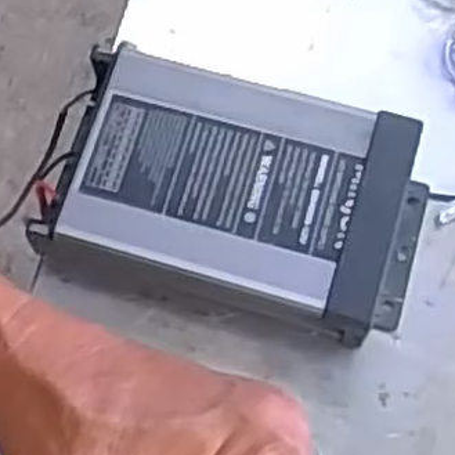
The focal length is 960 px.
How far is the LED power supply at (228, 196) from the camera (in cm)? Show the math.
Endpoints: (37, 188), (409, 285)
True size ≈ 19.9 cm
Size in pixels = √((409 - 37)² + (285 - 188)²) = 384 px
Distance from the camera = focal length × true size / size in pixels = 960 × 19.9 / 384 = 49.8 cm
